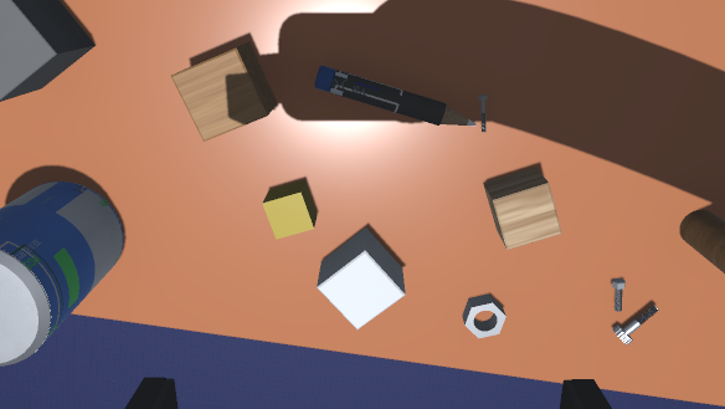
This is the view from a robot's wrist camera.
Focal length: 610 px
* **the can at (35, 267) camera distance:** 32.0 cm.
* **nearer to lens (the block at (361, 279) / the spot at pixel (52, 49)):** The spot at pixel (52, 49).
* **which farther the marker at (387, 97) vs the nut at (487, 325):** The nut.
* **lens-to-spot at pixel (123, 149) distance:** 40.2 cm.
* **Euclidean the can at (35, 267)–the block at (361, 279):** 18.4 cm.
